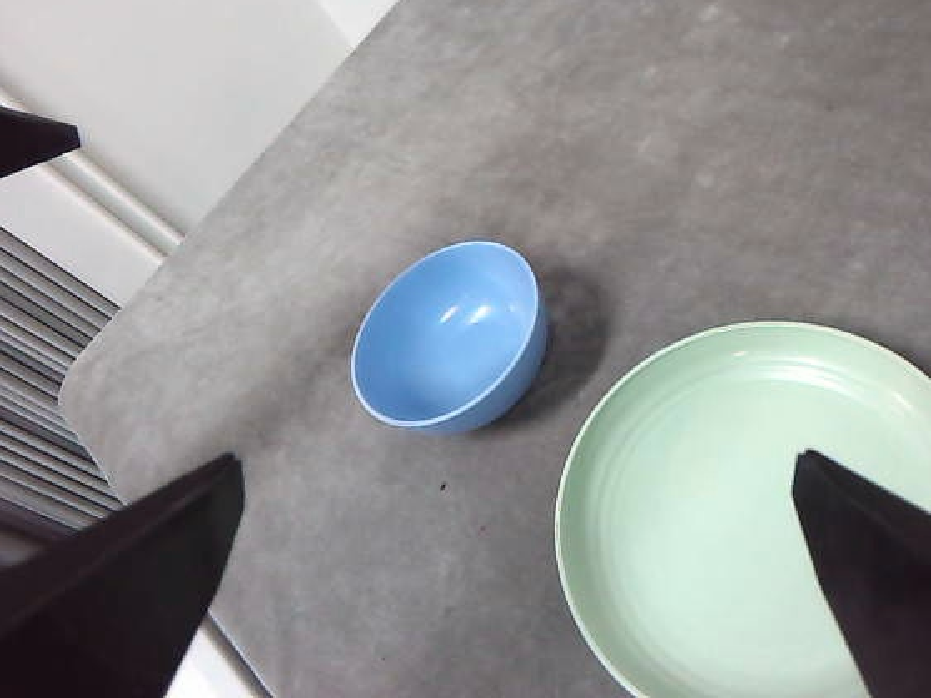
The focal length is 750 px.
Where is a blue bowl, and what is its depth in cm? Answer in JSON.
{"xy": [450, 340], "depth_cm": 53.1}
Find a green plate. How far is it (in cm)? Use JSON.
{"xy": [695, 598], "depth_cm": 36.1}
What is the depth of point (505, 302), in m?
0.518
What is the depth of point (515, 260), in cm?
48.8
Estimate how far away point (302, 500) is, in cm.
51.7
